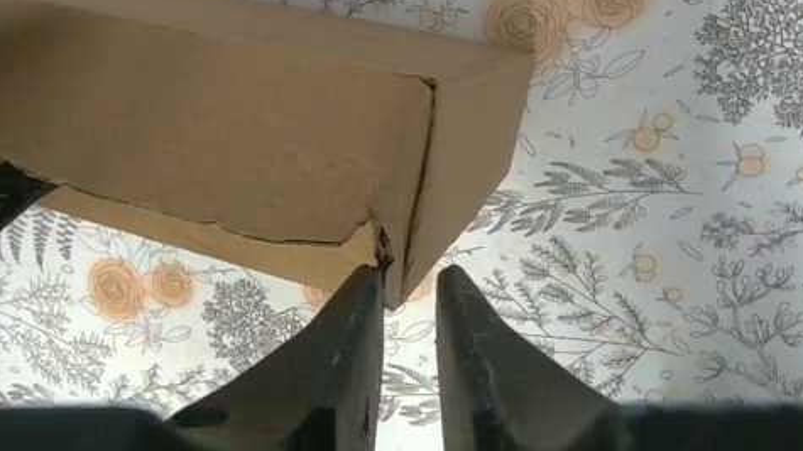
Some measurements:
required lateral move for the box seen at x=283, y=137: left
jaw tips to the box seen at x=283, y=137 forward along the tool axis: 34 millimetres
